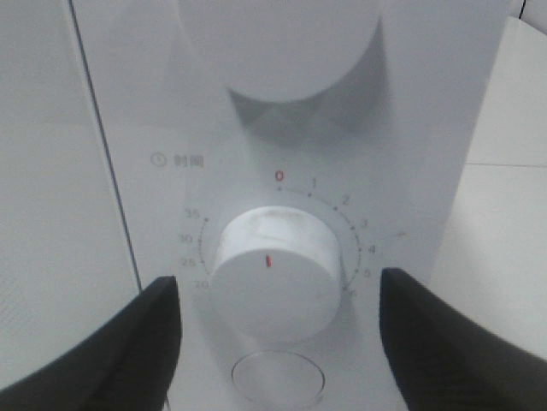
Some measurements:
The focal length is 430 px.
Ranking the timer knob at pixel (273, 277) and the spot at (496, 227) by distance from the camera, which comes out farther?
The spot at (496, 227).
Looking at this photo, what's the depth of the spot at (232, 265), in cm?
About 10.9 centimeters.
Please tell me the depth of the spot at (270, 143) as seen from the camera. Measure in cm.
About 10.6 centimeters.
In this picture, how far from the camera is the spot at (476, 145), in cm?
About 42.6 centimeters.
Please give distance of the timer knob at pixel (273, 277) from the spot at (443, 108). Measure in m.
About 0.057 meters.
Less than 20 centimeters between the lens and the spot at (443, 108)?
Yes.
